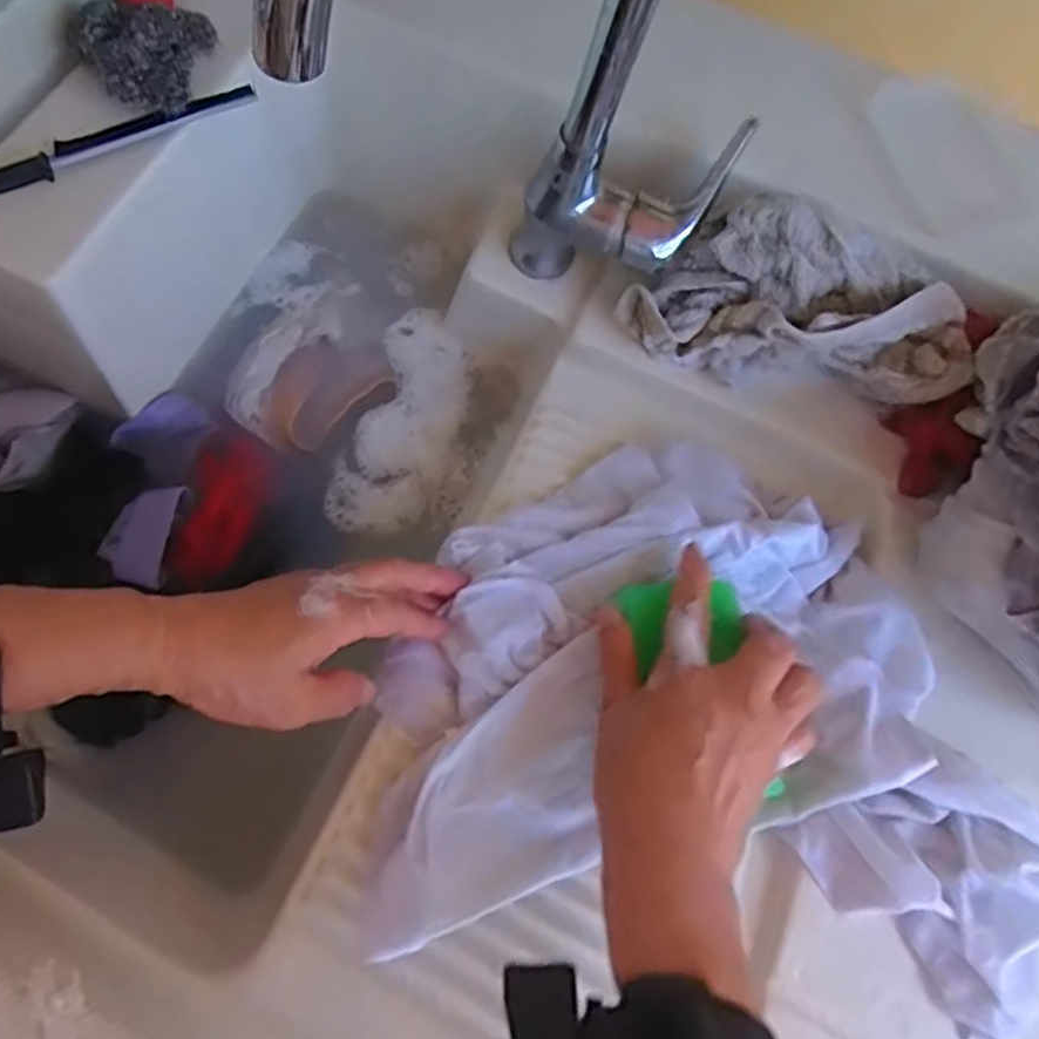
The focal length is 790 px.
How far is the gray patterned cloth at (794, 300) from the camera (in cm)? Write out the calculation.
Endpoints: (615, 307), (973, 361)
Real span ≈ 20.8 cm
Span in the image = √((973 - 615)² + (361 - 307)²) = 362 px
Distance = focal length × real span / span in the image = 790 × 20.8 / 362 = 45.4 cm
